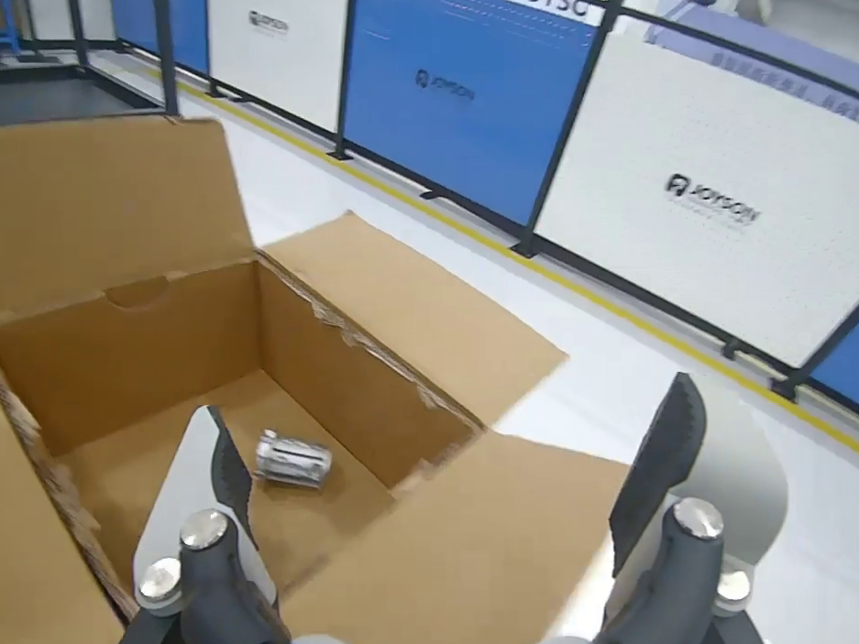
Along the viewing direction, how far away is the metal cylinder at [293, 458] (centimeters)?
39.9 cm
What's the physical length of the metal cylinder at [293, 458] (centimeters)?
6.8 cm
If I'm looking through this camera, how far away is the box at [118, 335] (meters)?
0.379 m
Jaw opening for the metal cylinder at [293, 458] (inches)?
1.6 in
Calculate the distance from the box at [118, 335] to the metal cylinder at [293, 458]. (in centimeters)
18.6 cm
